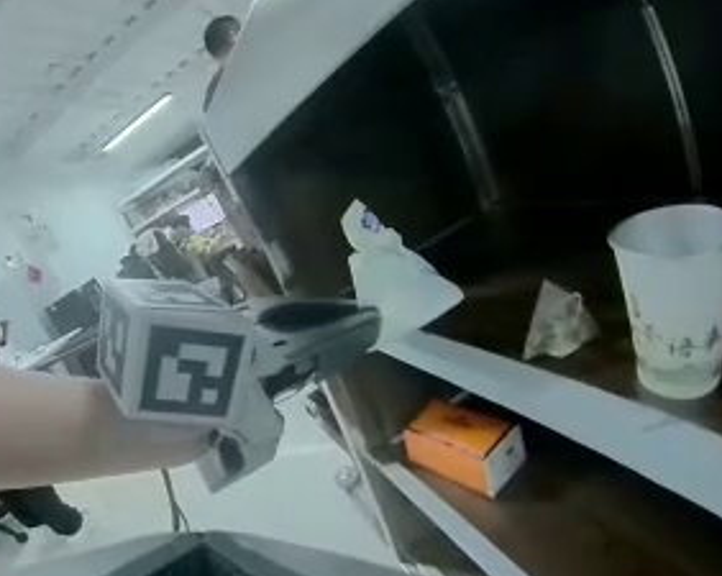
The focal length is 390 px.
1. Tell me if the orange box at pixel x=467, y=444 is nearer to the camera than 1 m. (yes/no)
Yes.
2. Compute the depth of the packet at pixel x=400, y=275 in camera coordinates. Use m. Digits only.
0.310
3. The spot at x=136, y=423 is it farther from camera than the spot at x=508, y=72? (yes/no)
No.
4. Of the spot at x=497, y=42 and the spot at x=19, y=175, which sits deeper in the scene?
spot at x=19, y=175
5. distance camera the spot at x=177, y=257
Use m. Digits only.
3.276
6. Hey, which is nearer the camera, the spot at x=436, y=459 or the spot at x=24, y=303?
spot at x=436, y=459
